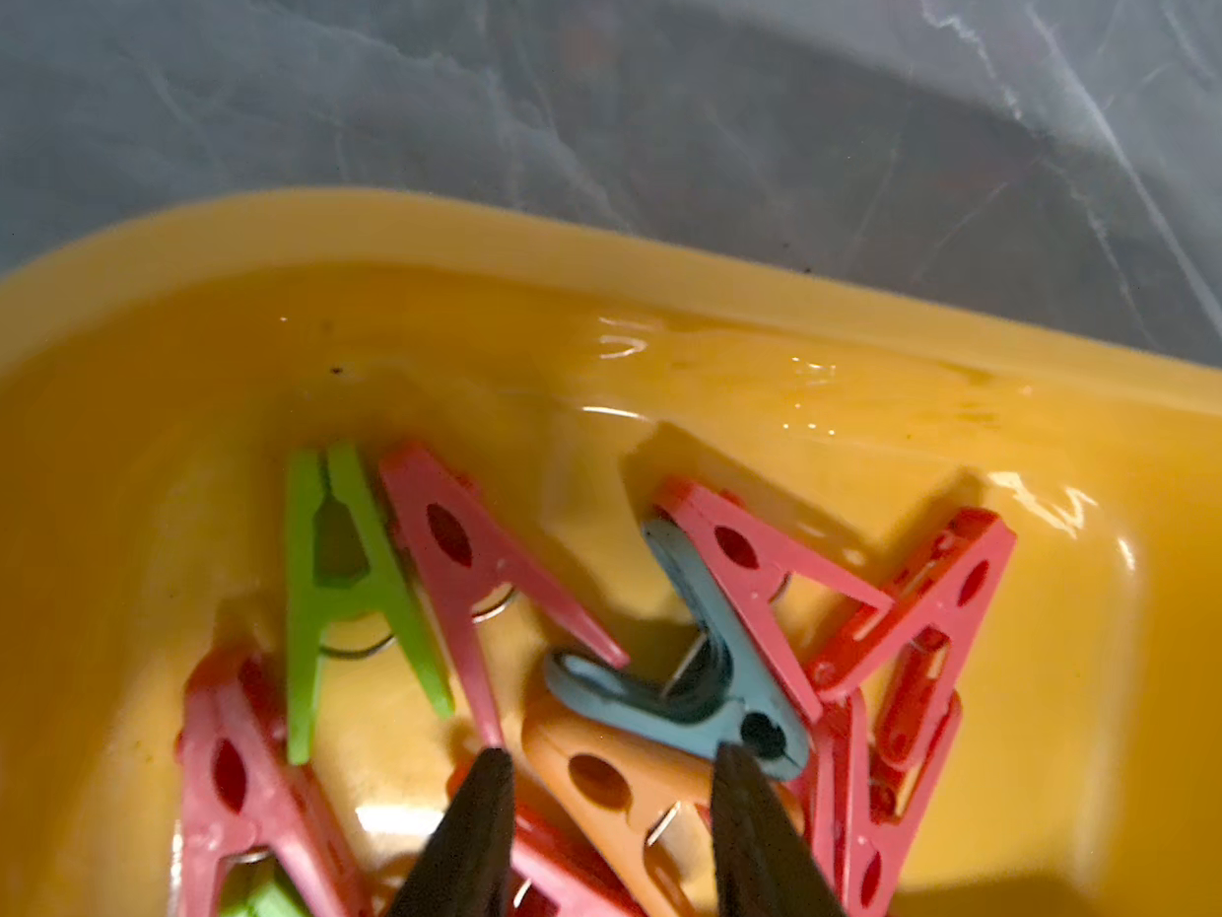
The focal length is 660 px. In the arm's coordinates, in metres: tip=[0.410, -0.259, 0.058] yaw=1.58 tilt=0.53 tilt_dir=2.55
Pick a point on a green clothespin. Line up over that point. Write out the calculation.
Green clothespin: at (342, 559)
Going straight down, the gripper lands at: (578, 693)
Gap right in the image ~ -0.040 m
Gap up in the image ~ 0.025 m
Image right, in the arm's axes = (cos(yaw), sin(yaw)) = (cos(1.58), sin(1.58)) = (-0.009, 1.000)
Image up, in the arm's axes = (-sin(yaw), cos(yaw)) = (-1.000, -0.009)
Move = gap right * image right + gap up * image up = -0.040 * (-0.009, 1.000) + 0.025 * (-1.000, -0.009) = (-0.025, -0.040) m
Target = tip + move = (0.410, -0.259) + (-0.025, -0.040) = (0.385, -0.299) m
Length of the move = sqrt((-0.025)**2 + (-0.040)**2) = 0.047 m
Lined up before moving (within 0.02 m)? 0.047 >= 0.02, so no
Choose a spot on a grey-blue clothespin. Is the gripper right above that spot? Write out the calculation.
Grey-blue clothespin: at (723, 699)
Going straight down, the gripper lands at: (578, 693)
Gap right in the image ~ 0.027 m
Gap up in the image ~ -0.002 m
Image right, in the arm's axes = (cos(yaw), sin(yaw)) = (cos(1.58), sin(1.58)) = (-0.009, 1.000)
Image up, in the arm's axes = (-sin(yaw), cos(yaw)) = (-1.000, -0.009)
Move = gap right * image right + gap up * image up = 0.027 * (-0.009, 1.000) + (-0.002) * (-1.000, -0.009) = (0.002, 0.027) m
Target = tip + move = (0.410, -0.259) + (0.002, 0.027) = (0.412, -0.232) m
Length of the move = sqrt(0.002**2 + 0.027**2) = 0.027 m
Lined up (within 0.02 m)? 0.027 >= 0.02, so no
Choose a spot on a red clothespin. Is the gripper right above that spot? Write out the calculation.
Red clothespin: at (256, 806)
Going straight down, the gripper lands at: (578, 693)
Gap right in the image ~ -0.052 m
Gap up in the image ~ -0.011 m
Image right, in the arm's axes = (cos(yaw), sin(yaw)) = (cos(1.58), sin(1.58)) = (-0.009, 1.000)
Image up, in the arm's axes = (-sin(yaw), cos(yaw)) = (-1.000, -0.009)
Move = gap right * image right + gap up * image up = -0.052 * (-0.009, 1.000) + (-0.011) * (-1.000, -0.009) = (0.011, -0.052) m
Target = tip + move = (0.410, -0.259) + (0.011, -0.052) = (0.421, -0.311) m
Length of the move = sqrt(0.011**2 + (-0.052)**2) = 0.053 m
Lined up (within 0.02 m)? 0.053 >= 0.02, so no
